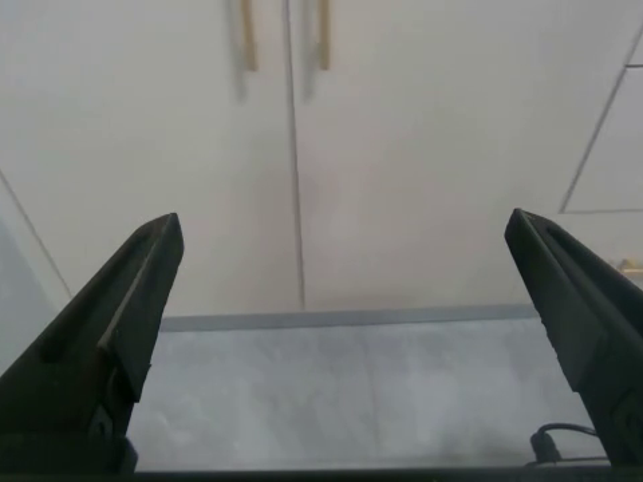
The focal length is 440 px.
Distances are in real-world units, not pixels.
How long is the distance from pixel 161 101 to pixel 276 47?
6.15 inches

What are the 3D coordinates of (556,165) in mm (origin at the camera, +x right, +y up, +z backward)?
(333, 108, -630)

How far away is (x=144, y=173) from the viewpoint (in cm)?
59.8

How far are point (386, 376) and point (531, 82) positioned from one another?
0.559m

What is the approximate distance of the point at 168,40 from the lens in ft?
1.601

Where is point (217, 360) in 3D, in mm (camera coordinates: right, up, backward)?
(-210, -239, -868)

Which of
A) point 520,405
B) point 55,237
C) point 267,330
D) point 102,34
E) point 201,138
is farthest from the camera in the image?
point 267,330

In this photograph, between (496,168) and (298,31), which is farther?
(496,168)

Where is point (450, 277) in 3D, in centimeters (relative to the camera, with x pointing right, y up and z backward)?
(22.4, -6.5, -77.4)

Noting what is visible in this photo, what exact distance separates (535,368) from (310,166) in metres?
0.600

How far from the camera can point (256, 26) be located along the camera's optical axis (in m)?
0.483

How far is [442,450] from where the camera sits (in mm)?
727

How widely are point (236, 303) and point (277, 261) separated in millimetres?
127

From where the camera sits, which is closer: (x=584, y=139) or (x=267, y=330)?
(x=584, y=139)

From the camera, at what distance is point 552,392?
0.804m

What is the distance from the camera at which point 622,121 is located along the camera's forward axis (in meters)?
0.591

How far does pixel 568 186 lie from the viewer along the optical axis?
0.657 m

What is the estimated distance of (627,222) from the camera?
714mm

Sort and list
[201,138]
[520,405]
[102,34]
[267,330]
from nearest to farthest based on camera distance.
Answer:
[102,34]
[201,138]
[520,405]
[267,330]

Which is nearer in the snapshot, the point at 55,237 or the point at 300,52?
the point at 300,52

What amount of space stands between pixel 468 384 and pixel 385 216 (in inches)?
15.15

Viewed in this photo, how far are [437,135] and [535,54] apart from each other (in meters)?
0.144

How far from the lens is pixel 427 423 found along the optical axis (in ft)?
2.512
